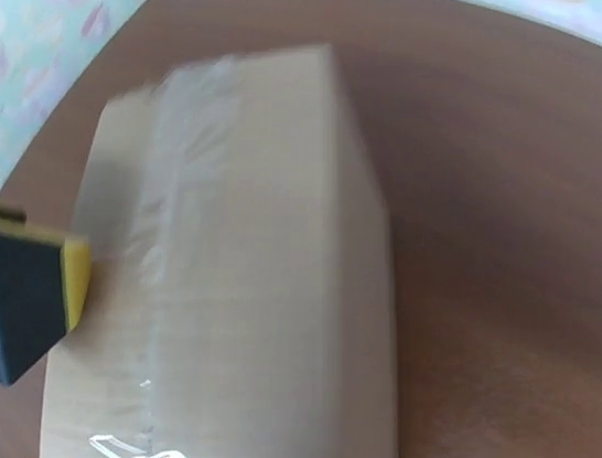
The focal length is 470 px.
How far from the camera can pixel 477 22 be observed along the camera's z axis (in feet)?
1.32

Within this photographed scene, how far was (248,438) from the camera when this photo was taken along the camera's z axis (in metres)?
0.14

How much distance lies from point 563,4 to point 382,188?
306 mm

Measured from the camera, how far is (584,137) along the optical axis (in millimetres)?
320

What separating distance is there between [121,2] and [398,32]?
0.48 metres

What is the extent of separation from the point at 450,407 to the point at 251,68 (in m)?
0.23

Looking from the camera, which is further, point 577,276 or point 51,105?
point 51,105

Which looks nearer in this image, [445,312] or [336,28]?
[445,312]

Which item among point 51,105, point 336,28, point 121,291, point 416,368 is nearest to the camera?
point 121,291

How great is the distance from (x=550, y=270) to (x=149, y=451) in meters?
0.27

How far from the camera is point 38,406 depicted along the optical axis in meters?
0.36

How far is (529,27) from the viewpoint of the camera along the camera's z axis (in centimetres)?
38.6

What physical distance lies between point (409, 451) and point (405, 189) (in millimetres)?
189

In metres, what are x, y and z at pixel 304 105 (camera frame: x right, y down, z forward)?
(0.002, -0.051, 0.189)

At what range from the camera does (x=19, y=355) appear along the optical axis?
0.465 feet

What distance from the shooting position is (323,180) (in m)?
0.17

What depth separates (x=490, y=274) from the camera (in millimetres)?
299

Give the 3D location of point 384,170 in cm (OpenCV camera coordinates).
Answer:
(6.5, -4.6, 35.9)

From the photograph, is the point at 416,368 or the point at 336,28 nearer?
the point at 416,368

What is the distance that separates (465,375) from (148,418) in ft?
0.68

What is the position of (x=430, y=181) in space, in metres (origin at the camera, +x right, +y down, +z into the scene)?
(0.098, -0.037, 0.343)

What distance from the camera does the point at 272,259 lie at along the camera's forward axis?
16.1 centimetres

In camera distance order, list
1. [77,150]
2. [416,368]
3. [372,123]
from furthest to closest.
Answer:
[77,150] > [372,123] > [416,368]
